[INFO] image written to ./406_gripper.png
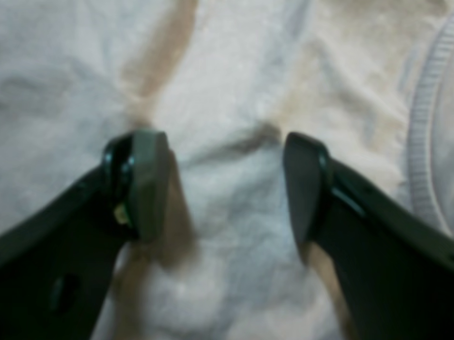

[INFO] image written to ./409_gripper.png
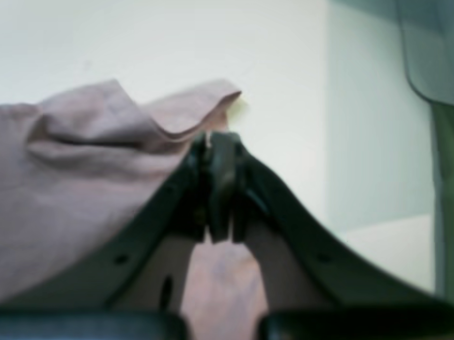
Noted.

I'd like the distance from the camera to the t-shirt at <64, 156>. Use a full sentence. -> The distance from the camera to the t-shirt at <64, 156> is 0.192 m.
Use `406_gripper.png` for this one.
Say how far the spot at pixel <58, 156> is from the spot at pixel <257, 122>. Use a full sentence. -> As the crow flies, the spot at pixel <58, 156> to the spot at pixel <257, 122> is 0.109 m.
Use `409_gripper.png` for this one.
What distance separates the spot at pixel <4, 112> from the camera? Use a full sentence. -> The spot at pixel <4, 112> is at a depth of 0.197 m.
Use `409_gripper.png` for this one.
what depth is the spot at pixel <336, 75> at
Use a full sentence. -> The distance between the lens and the spot at pixel <336, 75> is 0.308 m.
